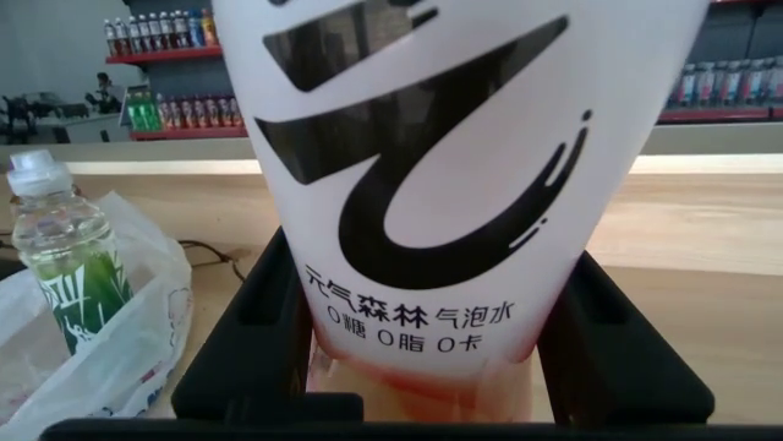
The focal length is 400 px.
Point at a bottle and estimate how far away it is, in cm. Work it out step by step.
Position in the image: (64, 237)
Edges: (17, 153), (108, 321)
Apparent span = √((108 - 17)² + (321 - 153)²) = 191 px
Real span ≈ 16.1 cm
Distance = focal length · real span / apparent span = 400 · 16.1 / 191 = 33.7 cm
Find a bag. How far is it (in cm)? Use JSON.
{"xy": [102, 384], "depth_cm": 34.0}
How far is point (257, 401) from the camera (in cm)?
6.6
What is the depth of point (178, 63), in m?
2.27
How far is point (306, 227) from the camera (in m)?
0.07
